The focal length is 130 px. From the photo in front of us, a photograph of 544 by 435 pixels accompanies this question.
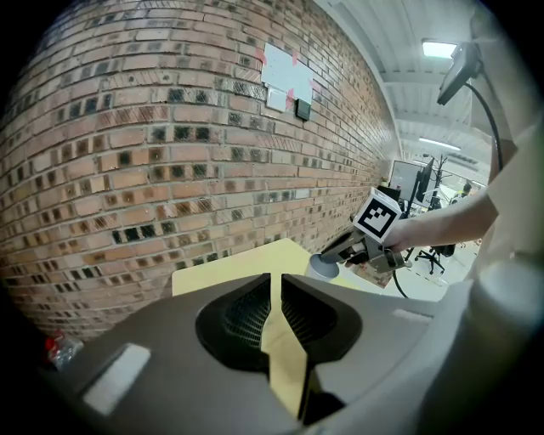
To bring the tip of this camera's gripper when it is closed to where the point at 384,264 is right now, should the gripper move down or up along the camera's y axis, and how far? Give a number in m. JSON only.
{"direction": "down", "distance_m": 0.050}

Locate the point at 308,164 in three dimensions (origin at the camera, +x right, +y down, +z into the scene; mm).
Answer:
(190, -265, 661)

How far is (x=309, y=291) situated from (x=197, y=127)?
18.85 inches

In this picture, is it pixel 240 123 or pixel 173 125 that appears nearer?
pixel 173 125

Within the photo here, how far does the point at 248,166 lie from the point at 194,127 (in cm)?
23.3

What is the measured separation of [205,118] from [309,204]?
2.267ft

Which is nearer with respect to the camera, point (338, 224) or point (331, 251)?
point (331, 251)

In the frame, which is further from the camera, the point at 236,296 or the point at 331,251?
the point at 331,251

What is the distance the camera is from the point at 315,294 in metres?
0.070

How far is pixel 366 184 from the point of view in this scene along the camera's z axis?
141.3cm

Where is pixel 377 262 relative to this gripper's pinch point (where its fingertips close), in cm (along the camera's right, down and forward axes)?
(20.0, 4.6, 9.5)

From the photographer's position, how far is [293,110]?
19.21 inches

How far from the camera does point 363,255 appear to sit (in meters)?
0.221

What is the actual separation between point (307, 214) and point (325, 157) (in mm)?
377

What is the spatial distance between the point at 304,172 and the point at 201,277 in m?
0.689

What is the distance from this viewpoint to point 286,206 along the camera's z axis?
26.49 inches

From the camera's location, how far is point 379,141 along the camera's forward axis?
1338mm

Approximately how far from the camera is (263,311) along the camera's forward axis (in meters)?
0.092

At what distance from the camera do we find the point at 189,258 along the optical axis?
0.453 metres

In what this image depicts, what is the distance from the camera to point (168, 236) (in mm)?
378

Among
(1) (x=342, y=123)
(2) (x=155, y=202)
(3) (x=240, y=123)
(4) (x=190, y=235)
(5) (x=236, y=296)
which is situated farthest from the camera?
(1) (x=342, y=123)

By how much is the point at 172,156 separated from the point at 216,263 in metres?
0.439

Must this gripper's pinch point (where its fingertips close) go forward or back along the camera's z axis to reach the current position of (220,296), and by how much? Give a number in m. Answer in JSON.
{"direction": "back", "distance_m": 0.042}

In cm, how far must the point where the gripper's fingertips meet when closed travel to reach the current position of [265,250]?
54.1

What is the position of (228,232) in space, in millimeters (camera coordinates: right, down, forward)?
(-189, 81, 521)

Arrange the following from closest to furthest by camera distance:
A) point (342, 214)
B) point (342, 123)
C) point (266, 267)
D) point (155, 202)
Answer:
point (155, 202), point (266, 267), point (342, 123), point (342, 214)

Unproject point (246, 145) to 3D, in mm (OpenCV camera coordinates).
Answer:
(-97, -250, 440)
